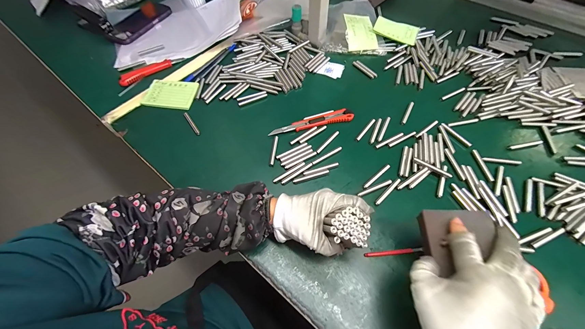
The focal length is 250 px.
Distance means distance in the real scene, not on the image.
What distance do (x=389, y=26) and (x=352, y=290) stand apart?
568mm

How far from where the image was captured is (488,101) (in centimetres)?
46.8

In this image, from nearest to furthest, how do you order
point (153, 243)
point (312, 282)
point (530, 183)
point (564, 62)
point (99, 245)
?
point (99, 245) → point (153, 243) → point (312, 282) → point (530, 183) → point (564, 62)

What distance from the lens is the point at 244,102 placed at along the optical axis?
48.7 cm

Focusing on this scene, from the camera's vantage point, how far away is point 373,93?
1.606ft

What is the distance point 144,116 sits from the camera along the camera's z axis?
18.86 inches

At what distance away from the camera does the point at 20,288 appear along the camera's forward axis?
0.593ft

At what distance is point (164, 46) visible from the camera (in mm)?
593

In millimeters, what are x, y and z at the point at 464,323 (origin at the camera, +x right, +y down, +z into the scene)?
(138, 128, 200)

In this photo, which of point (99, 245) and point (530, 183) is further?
point (530, 183)

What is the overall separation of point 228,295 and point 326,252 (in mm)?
311

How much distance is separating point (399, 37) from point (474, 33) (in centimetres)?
18.8

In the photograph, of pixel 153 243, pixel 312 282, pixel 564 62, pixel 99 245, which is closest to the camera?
pixel 99 245

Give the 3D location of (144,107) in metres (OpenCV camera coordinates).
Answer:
(-0.291, -0.112, 0.490)

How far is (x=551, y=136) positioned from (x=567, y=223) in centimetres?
16.9

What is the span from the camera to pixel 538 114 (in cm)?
44.8

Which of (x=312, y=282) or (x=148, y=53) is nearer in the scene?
(x=312, y=282)

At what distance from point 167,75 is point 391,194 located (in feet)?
1.681

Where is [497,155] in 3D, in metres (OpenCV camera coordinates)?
(0.337, -0.015, 0.409)

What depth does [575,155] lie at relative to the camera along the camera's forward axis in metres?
0.414

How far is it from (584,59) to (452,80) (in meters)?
0.323

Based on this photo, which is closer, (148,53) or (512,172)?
(512,172)

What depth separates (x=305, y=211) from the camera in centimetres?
30.1
